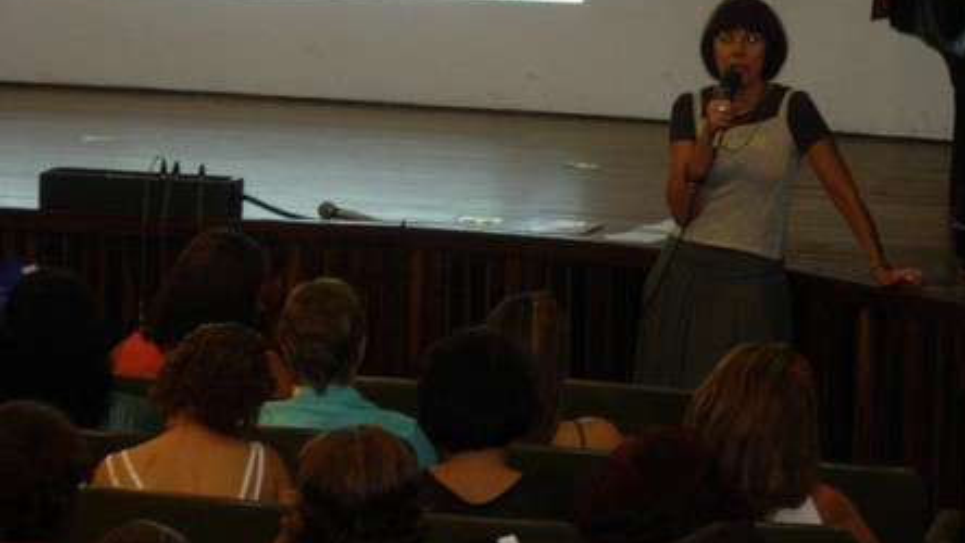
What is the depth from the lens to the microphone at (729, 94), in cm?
1207.0
